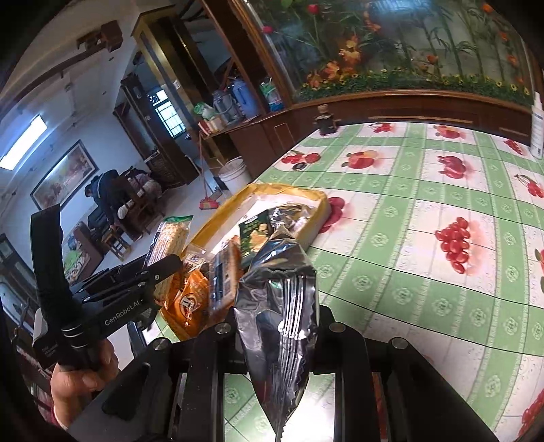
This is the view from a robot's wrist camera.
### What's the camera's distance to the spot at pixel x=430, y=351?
0.14m

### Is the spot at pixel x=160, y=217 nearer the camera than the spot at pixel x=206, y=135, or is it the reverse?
the spot at pixel x=206, y=135

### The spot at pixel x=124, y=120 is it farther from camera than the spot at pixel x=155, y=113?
yes

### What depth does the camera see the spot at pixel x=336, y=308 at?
0.22m

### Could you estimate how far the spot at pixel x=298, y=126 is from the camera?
1.41m

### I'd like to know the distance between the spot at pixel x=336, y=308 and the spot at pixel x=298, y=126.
1.49m

